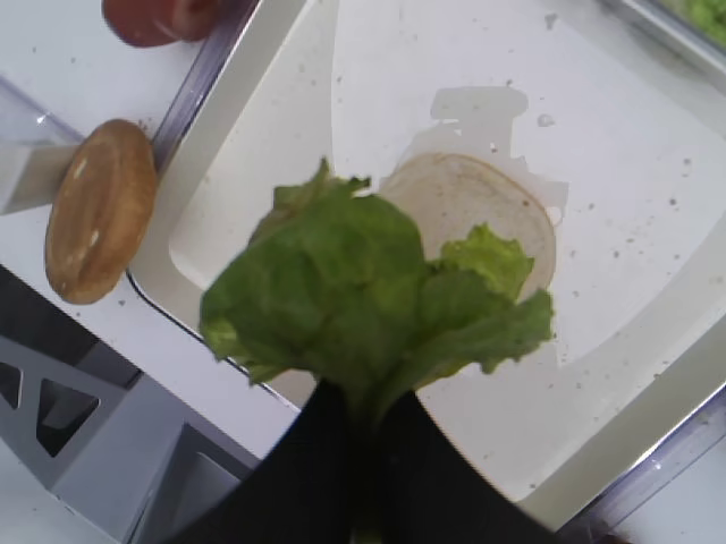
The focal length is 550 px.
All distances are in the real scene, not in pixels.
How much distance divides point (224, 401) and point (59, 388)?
0.23 meters

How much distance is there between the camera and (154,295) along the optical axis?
0.28 meters

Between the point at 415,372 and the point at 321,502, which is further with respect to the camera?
the point at 415,372

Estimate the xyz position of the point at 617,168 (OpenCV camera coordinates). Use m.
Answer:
(0.110, -0.038, 0.245)

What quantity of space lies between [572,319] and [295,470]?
0.22 m

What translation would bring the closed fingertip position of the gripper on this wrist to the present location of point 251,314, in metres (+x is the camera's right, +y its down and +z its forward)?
(-0.021, -0.022, -0.019)

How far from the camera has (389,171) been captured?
26.5cm

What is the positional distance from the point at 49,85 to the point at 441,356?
0.921 feet

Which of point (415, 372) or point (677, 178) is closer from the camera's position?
point (415, 372)

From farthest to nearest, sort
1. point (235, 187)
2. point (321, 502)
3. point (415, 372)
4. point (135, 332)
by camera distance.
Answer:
1. point (135, 332)
2. point (235, 187)
3. point (415, 372)
4. point (321, 502)

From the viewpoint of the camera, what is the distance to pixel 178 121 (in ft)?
0.83

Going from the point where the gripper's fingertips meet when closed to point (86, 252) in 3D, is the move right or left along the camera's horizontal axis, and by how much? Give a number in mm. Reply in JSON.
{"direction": "left", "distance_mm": 119}

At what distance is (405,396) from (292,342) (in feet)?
0.07

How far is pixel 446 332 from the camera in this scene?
0.334 ft

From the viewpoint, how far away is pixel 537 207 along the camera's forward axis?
0.795ft

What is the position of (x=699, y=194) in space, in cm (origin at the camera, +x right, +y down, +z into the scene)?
(14.4, -2.6, 24.1)

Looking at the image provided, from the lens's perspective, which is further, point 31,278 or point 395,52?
point 31,278

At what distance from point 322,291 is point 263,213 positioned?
0.635ft

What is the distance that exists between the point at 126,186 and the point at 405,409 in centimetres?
18.0

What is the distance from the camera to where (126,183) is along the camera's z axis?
0.23 meters

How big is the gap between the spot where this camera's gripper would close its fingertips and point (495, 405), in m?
0.18

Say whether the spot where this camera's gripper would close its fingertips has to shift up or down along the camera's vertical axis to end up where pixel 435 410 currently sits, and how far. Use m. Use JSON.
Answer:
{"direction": "down", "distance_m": 0.049}

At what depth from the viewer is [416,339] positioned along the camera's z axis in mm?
100

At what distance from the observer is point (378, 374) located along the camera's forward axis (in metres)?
0.10

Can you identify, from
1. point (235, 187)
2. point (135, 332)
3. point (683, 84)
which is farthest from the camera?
point (135, 332)

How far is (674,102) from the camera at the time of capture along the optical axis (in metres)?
0.23

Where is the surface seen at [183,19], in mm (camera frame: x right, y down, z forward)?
(-71, -91, 217)
